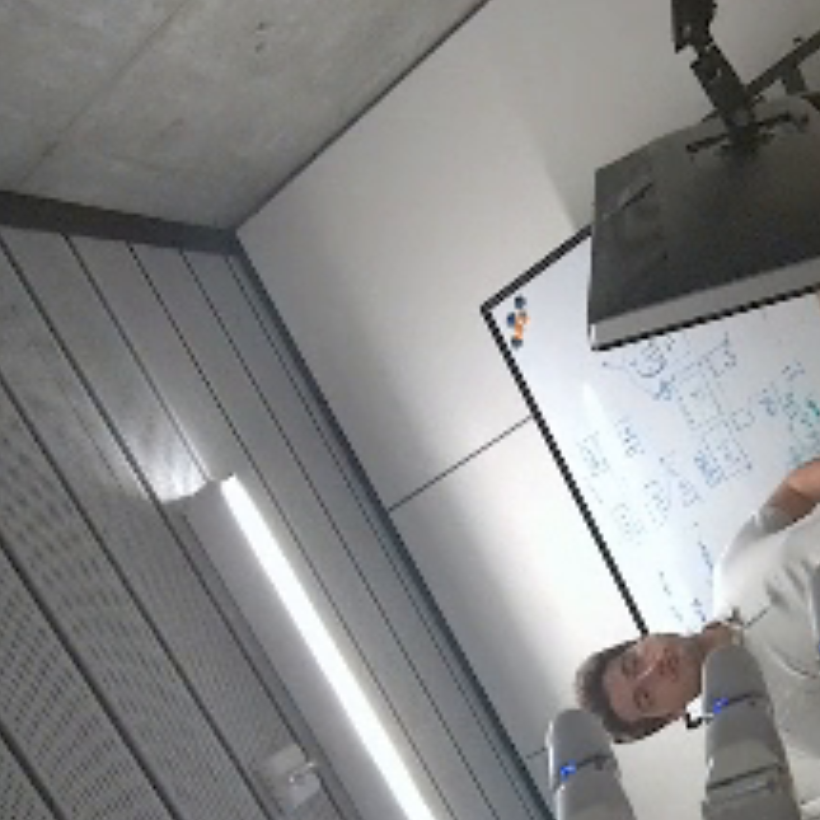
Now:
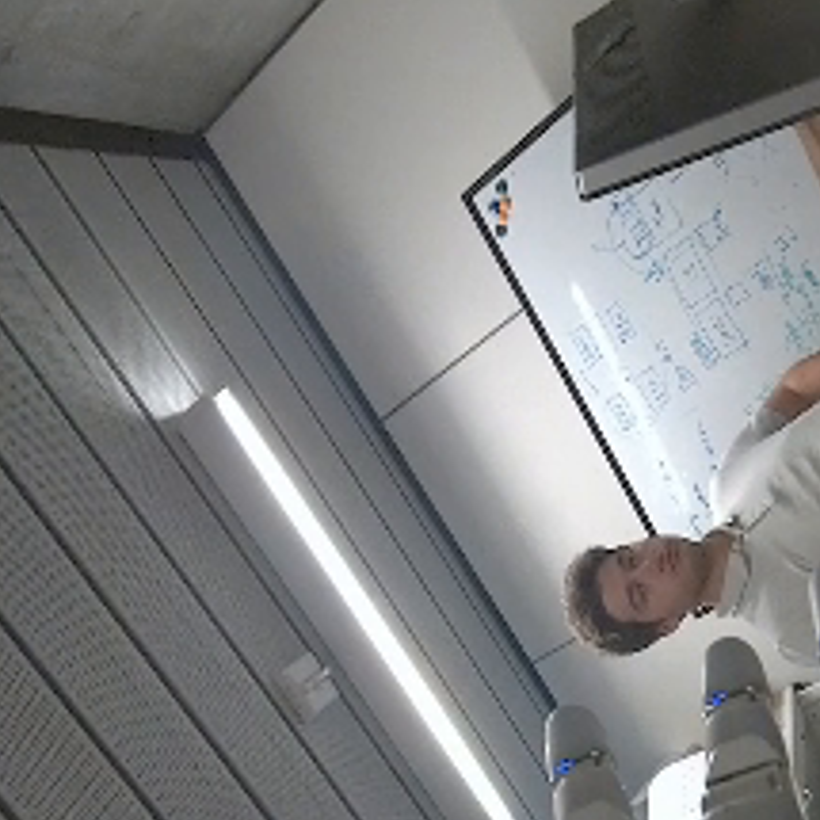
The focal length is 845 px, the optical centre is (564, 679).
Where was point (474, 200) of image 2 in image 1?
[492, 312]
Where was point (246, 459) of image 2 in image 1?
[247, 545]
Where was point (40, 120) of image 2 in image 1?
[76, 210]
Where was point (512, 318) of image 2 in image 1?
[522, 424]
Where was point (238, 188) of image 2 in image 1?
[264, 284]
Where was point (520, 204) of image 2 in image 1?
[536, 318]
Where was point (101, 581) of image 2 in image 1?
[88, 663]
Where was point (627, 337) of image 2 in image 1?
[634, 451]
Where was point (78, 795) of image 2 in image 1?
out of view
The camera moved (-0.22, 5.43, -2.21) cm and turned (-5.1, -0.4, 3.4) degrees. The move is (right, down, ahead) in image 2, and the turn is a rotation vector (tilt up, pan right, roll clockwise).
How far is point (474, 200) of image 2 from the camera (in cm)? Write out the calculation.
Match in image 1: (492, 312)
Lens distortion: small, but non-square pixels can throw off triangulation
Depth ≈ 203.1 cm
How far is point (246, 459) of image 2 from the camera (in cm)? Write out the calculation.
Match in image 1: (247, 545)
Lens distortion: small, but non-square pixels can throw off triangulation
Depth ≈ 185.5 cm
